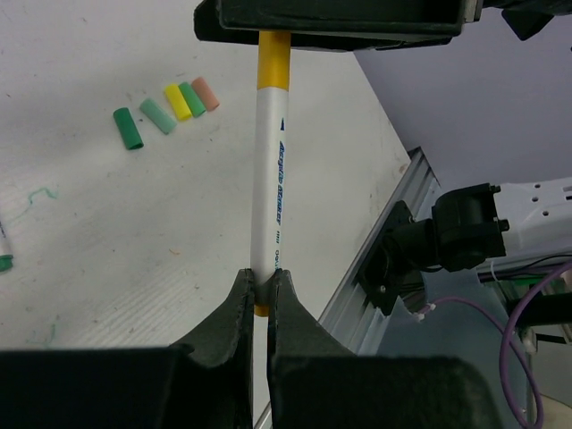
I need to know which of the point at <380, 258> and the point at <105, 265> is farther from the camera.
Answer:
The point at <380, 258>.
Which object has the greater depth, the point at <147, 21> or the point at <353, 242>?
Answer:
The point at <353, 242>.
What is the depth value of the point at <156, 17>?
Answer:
321 millimetres.
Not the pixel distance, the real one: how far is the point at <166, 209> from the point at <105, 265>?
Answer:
64 millimetres.
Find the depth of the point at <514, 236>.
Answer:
365 millimetres.
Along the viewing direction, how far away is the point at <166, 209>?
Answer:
274 millimetres.
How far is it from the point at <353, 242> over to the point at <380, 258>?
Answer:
43 millimetres.
